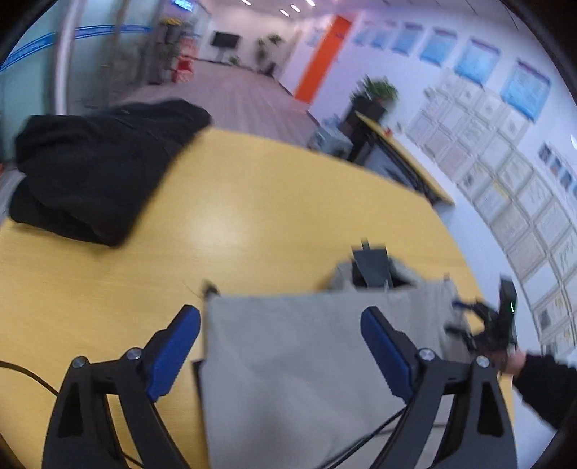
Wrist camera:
[request] Which is nearer in depth, pixel (351, 123) or pixel (445, 187)?
A) pixel (445, 187)
B) pixel (351, 123)
[reply] A) pixel (445, 187)
[request] Which is nearer in depth, pixel (358, 146) or pixel (281, 130)?
A) pixel (281, 130)
B) pixel (358, 146)
[reply] B) pixel (358, 146)
[request] Which is nearer in depth, pixel (373, 74) or pixel (410, 213)?
A) pixel (410, 213)
B) pixel (373, 74)
[reply] A) pixel (410, 213)
[request] What's the camera depth reading for pixel (341, 233)?
A) 0.17 m
B) 0.30 m
C) 0.51 m
D) 0.10 m
[reply] C) 0.51 m
